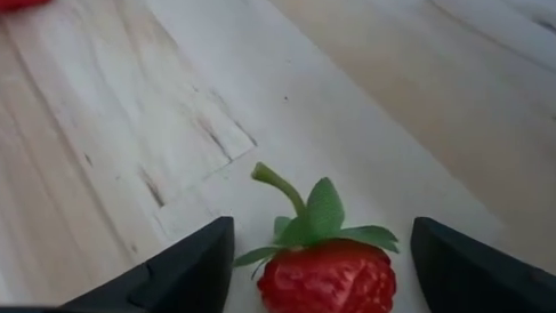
Between the point at <182, 213> and the point at <65, 25>, the more distant from the lens is the point at <65, 25>.
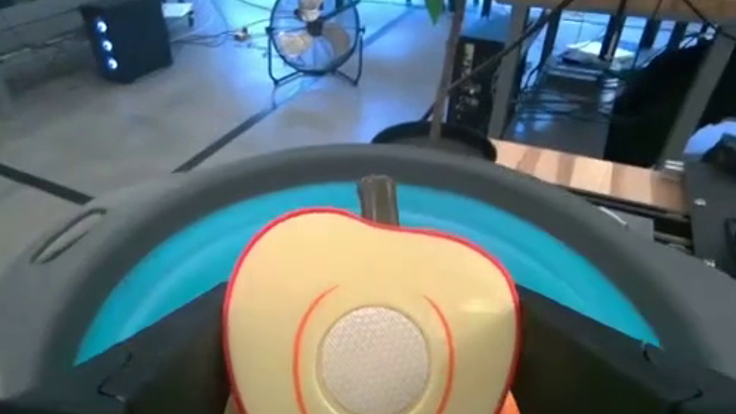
Between the point at <356, 136> and the point at <77, 92>, the more distant from the lens is the point at <77, 92>.
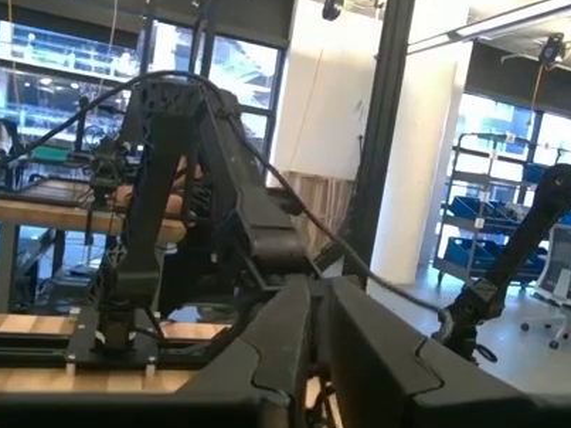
Between the point at <420, 27> and the point at <510, 352>, the more distant from the lens is the point at <420, 27>.
